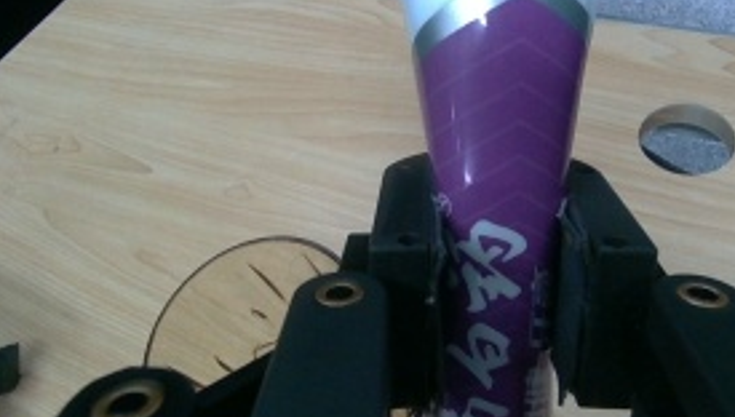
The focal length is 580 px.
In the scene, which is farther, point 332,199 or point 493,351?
point 332,199

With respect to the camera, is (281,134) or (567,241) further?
(281,134)

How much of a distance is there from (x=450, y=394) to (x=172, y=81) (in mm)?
419

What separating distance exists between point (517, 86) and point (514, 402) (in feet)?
0.15

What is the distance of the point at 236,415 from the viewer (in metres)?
0.07

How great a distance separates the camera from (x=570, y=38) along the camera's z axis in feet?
0.25

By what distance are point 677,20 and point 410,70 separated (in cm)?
96.9

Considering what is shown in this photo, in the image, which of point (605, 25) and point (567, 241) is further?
point (605, 25)

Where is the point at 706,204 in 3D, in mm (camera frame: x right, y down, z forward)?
(173, -2, 278)

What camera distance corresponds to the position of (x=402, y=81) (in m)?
0.39

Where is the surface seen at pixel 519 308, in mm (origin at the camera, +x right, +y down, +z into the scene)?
(23, 15, 85)

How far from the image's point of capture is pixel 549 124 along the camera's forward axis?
0.08m

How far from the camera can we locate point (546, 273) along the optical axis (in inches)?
3.36

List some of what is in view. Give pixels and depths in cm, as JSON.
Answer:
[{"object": "toothpaste tube", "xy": [493, 167], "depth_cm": 8.1}]

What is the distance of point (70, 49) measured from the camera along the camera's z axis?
52.0cm

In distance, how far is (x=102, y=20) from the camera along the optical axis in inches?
21.01

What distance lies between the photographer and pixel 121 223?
389mm

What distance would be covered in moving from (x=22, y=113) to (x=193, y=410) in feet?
1.66
